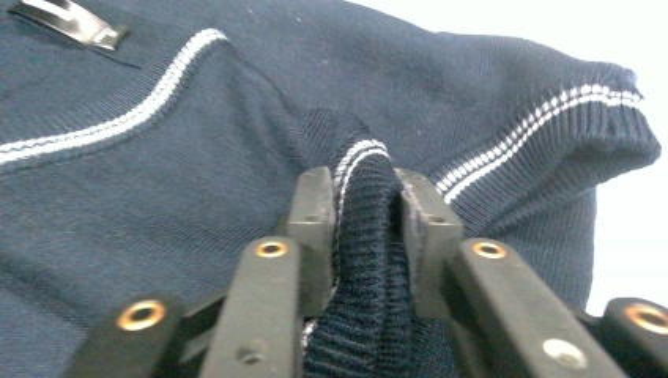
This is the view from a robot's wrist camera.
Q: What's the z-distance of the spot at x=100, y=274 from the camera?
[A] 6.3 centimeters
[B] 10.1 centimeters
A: B
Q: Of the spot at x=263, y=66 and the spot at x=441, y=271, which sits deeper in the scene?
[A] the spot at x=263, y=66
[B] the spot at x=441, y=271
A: A
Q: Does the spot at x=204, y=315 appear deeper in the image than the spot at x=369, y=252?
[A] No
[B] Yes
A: A
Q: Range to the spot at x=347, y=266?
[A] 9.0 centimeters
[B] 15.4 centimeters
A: A
